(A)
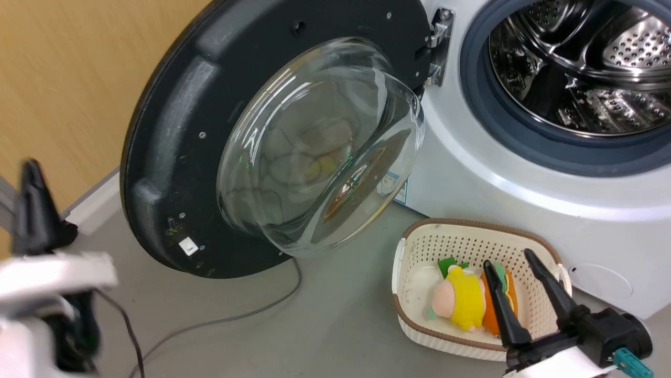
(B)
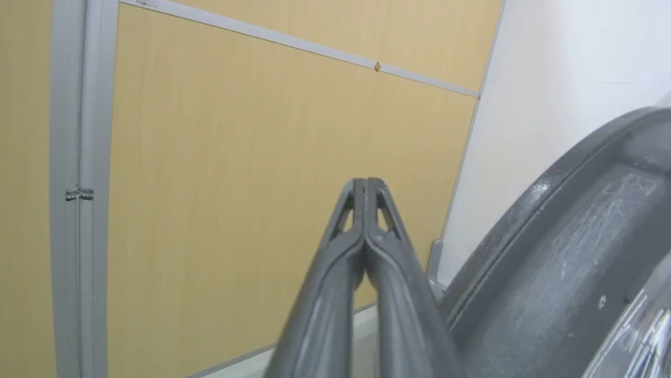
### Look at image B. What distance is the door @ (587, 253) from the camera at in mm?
143 mm, roughly.

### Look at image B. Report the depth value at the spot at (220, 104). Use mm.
Looks like 578 mm.

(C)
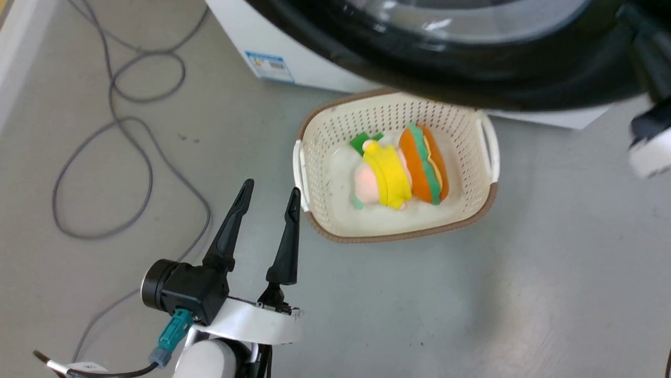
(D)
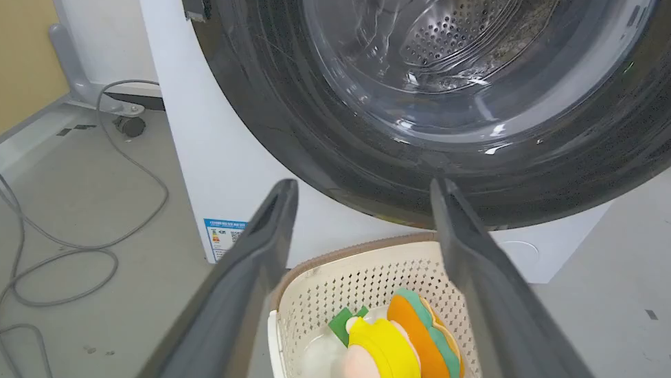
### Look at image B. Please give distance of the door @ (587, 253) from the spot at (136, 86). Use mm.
Around 560 mm, point to point.

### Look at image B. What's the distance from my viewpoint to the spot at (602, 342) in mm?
About 168 mm from the camera.

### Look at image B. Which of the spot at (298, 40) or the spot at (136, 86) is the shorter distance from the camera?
The spot at (136, 86), by the look of it.

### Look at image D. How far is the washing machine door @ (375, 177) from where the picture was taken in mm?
It's 406 mm away.

